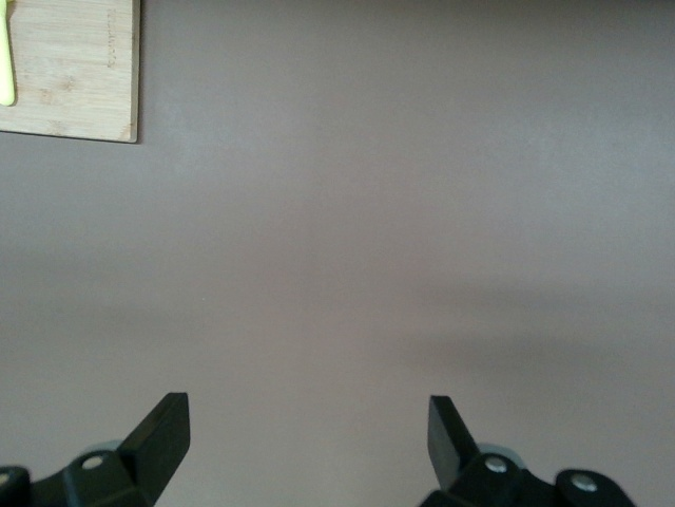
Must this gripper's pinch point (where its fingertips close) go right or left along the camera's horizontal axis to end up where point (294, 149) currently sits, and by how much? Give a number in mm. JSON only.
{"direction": "left", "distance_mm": 48}

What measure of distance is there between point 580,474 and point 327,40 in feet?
1.730

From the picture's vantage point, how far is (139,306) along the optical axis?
1.867ft

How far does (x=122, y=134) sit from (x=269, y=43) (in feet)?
0.725

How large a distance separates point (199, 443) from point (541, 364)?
1.649ft

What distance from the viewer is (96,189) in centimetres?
54.7

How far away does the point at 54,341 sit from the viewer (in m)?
0.581

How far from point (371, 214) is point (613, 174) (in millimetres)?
315

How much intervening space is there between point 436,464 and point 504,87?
499 millimetres

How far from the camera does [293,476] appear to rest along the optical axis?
23.61 inches

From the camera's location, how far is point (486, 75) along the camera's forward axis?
509 millimetres

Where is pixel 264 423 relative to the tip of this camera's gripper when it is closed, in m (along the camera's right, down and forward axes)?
(-0.099, 0.183, 0.425)

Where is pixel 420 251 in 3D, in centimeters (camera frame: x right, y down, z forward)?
(10.7, -0.4, 54.5)

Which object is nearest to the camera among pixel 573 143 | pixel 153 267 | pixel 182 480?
pixel 573 143

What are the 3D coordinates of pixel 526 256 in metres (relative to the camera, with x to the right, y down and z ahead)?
(0.248, 0.001, 0.541)

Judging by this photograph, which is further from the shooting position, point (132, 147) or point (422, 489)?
point (422, 489)

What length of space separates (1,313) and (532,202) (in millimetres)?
750

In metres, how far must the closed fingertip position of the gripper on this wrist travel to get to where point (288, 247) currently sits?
0.396

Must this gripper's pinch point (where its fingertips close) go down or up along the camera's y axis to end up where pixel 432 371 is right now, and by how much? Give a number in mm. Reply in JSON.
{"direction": "down", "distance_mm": 102}

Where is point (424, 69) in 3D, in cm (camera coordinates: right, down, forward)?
(10.6, -23.3, 51.0)

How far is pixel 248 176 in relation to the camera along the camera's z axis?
1.764 ft

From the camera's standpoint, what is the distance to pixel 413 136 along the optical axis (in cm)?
52.3

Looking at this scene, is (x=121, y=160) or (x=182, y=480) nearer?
(x=121, y=160)

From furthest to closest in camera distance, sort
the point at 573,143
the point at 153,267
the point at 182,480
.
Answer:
the point at 182,480, the point at 153,267, the point at 573,143

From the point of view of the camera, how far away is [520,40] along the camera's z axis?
1.645 ft

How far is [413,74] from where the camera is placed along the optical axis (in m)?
0.512
